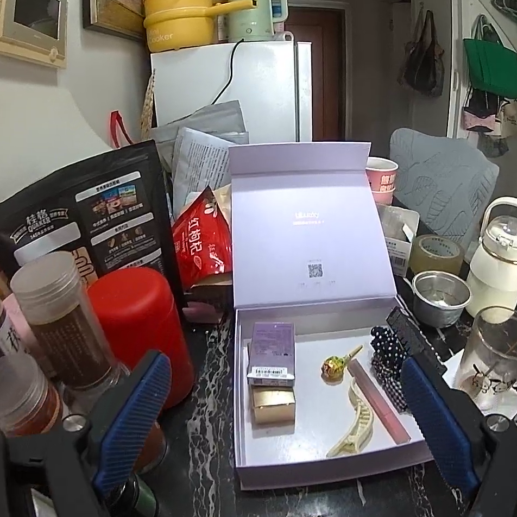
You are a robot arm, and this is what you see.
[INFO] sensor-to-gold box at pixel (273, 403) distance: 12.6 in
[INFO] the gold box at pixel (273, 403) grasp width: 1.7 in
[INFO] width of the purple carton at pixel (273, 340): 2.0 in
